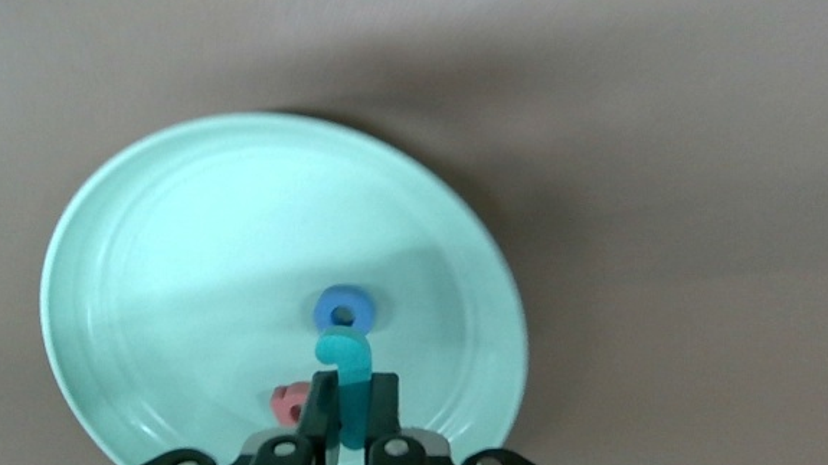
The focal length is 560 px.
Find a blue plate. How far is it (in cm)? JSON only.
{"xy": [193, 255], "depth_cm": 23.0}
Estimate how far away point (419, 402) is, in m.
0.244
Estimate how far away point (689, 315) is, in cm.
23.4
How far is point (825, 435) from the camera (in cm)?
24.8
